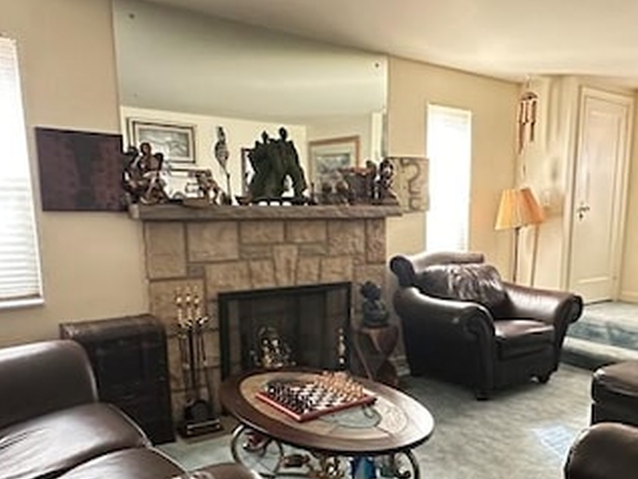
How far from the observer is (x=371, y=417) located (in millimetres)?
2241

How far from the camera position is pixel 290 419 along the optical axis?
2236 millimetres

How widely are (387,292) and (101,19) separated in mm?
2515

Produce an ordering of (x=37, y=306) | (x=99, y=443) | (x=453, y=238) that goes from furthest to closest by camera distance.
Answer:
(x=453, y=238) → (x=37, y=306) → (x=99, y=443)

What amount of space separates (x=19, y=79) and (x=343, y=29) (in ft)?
6.14

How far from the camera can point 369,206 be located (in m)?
4.22

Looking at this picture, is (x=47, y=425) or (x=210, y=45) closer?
(x=47, y=425)

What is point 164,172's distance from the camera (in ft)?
11.8

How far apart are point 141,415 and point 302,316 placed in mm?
1333

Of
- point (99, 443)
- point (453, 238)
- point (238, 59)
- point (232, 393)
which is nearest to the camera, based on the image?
point (99, 443)

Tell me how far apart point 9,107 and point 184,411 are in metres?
1.84

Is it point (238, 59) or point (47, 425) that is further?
point (238, 59)

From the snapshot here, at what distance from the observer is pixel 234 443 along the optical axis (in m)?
2.59

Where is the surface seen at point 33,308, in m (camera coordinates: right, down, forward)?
(-1.49, 0.40, 3.26)

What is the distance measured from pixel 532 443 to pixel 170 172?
2.63 m

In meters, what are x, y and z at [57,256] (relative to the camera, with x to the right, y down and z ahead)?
(-1.38, 0.12, 3.31)

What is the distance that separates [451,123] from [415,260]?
1.36 metres

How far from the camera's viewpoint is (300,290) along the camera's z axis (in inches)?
159

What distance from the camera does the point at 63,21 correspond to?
132 inches

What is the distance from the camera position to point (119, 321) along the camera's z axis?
10.8 feet

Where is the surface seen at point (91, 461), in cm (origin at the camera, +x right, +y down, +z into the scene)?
(-74, 75, 193)

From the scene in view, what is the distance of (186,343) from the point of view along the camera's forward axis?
11.7 ft
